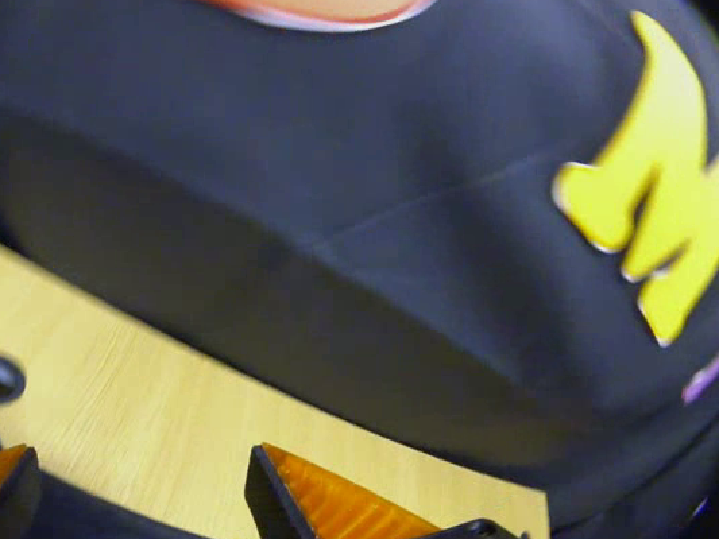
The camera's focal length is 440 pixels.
Q1. What's the distance from my viewpoint to the point at (278, 357)? Tell me briefly.
A1. Somewhere near 40.3 cm.

Q2. For this image, determine the depth of the point at (313, 520). Tell me briefly.
A2. Close to 9.7 cm.

Q3. Tell me the distance between the point at (313, 520) and the point at (275, 47). Tell me briefly.
A3. About 29.1 cm apart.

Q4. does the point at (14, 33) exceed 38 cm in distance from the camera
(Y/N)
A4. N.

